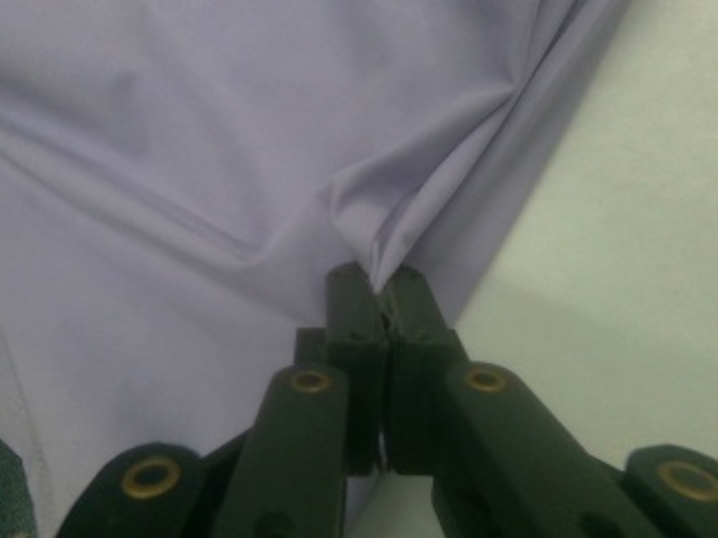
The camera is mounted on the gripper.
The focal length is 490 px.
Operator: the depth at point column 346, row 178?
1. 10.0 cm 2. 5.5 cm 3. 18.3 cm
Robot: 1
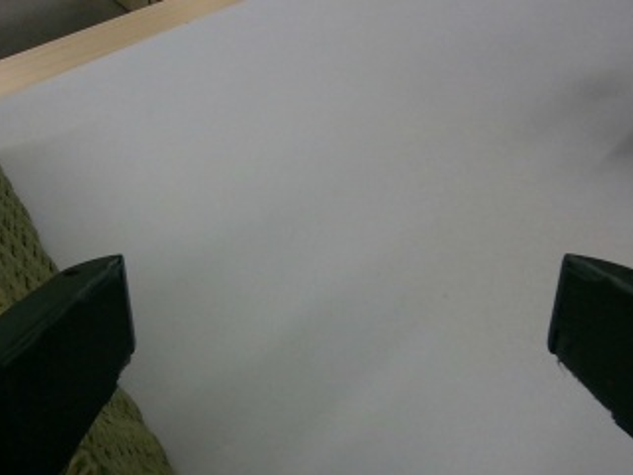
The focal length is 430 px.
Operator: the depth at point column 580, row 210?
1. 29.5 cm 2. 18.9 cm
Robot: 1
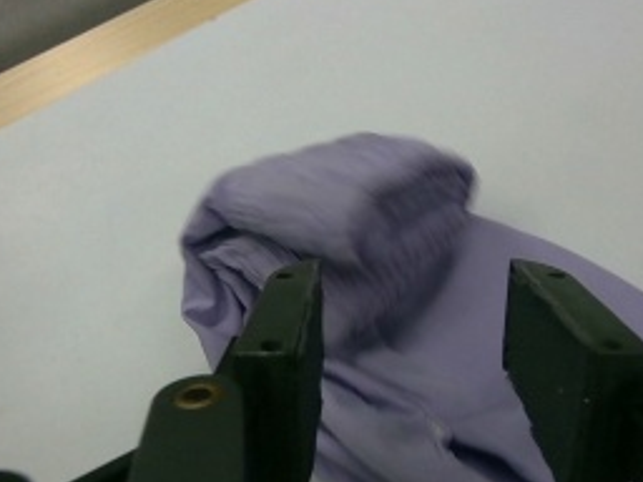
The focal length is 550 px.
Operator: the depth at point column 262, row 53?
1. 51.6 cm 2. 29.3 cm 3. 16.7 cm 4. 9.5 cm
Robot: 2
